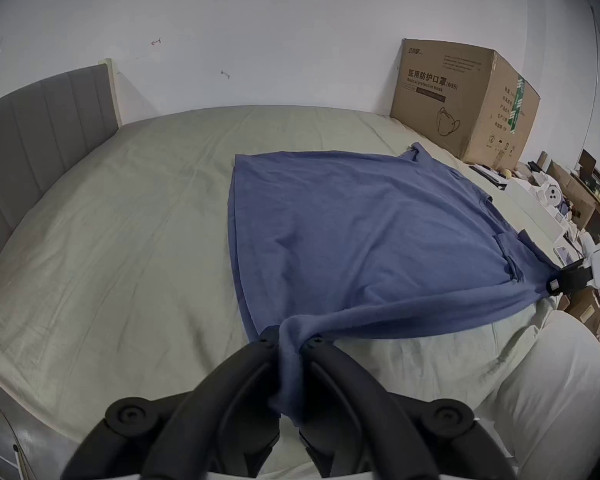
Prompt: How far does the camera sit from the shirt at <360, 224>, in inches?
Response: ~12.2 inches

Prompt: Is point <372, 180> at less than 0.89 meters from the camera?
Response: yep

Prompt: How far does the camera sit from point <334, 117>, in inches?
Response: ~32.2 inches

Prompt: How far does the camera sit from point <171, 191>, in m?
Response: ~0.341 meters

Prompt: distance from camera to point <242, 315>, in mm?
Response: ~203 millimeters

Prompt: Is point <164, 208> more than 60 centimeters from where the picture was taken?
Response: nope

